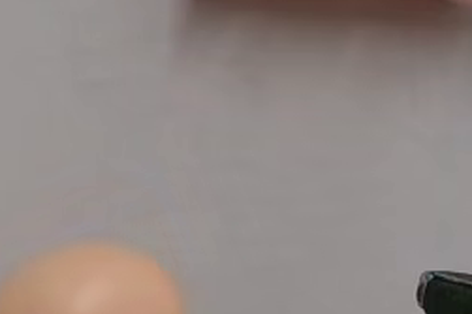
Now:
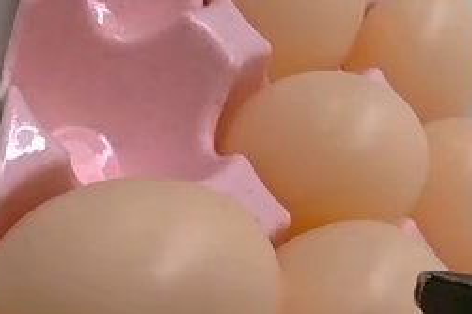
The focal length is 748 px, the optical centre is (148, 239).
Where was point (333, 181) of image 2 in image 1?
out of view
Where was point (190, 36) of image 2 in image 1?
out of view
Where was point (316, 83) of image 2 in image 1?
out of view
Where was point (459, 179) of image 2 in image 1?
out of view
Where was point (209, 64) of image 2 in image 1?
out of view
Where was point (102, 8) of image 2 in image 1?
out of view
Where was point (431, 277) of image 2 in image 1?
on the gripper
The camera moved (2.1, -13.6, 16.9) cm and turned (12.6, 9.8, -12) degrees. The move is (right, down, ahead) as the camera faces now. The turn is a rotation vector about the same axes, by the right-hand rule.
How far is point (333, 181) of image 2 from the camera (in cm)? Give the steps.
Match in image 1: out of view, so can't triangulate
Depth by eye ≈ 14.7 cm
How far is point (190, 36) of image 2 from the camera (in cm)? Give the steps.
Match in image 1: out of view, so can't triangulate
Depth by eye ≈ 16.3 cm
